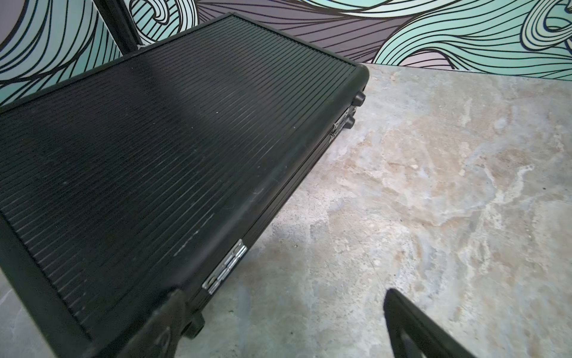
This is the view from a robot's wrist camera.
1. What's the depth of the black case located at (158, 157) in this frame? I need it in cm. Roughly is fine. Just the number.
15
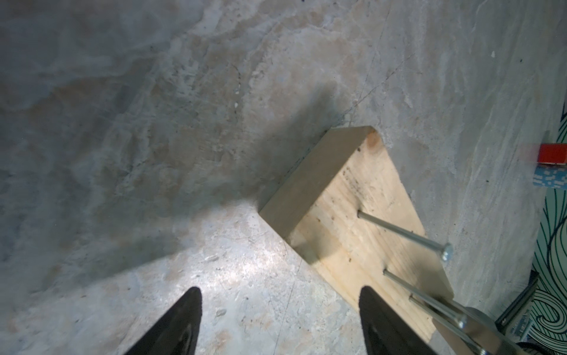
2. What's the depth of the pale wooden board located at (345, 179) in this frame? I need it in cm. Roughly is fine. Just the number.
11
